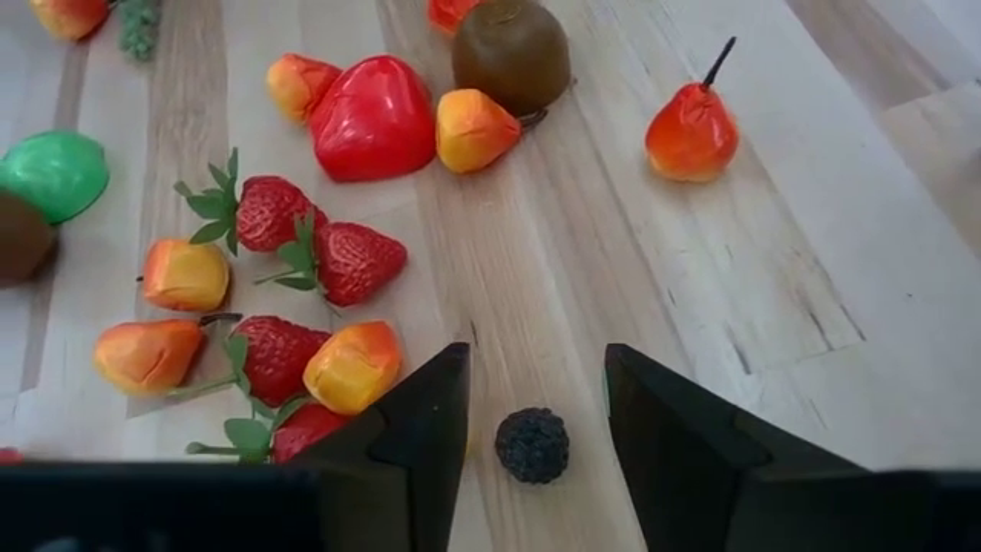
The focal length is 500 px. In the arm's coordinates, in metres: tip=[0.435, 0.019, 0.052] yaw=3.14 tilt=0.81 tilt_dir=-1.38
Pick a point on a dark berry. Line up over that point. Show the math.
Dark berry: pixel (534, 445)
Where the gripper would land: (561, 411)
Error right in the picture ~ -0.008 m
Error up in the picture ~ -0.012 m
Picture right, in the arm's axes = (cos(yaw), sin(yaw)) = (cos(3.14), sin(3.14)) = (-1.000, 0.002)
Picture up, in the arm's axes = (-sin(yaw), cos(yaw)) = (-0.002, -1.000)
Move = error right * picture right + error up * picture up = -0.008 * (-1.000, 0.002) + (-0.012) * (-0.002, -1.000) = (0.008, 0.012) m
Goal = tip + move = (0.435, 0.019) + (0.008, 0.012) = (0.443, 0.031) m
Length of the move = sqrt(0.008**2 + 0.012**2) = 0.014 m
Lined up already (within 0.02 m)? 0.014 < 0.02, so yes
